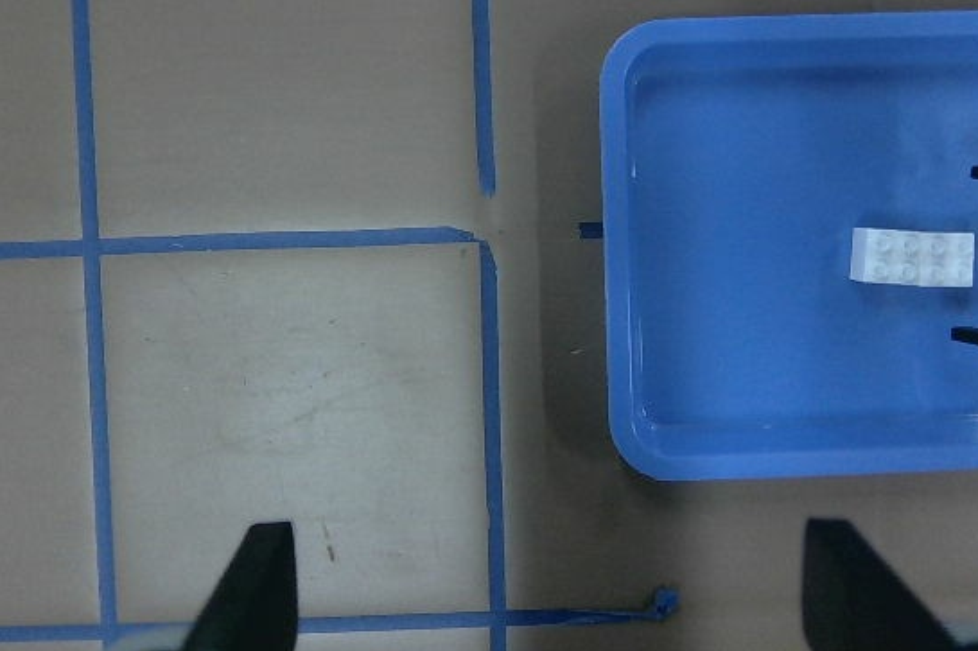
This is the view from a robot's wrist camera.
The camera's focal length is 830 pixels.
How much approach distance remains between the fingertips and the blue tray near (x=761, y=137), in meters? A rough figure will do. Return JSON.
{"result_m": 0.36}
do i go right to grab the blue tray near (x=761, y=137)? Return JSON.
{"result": true}
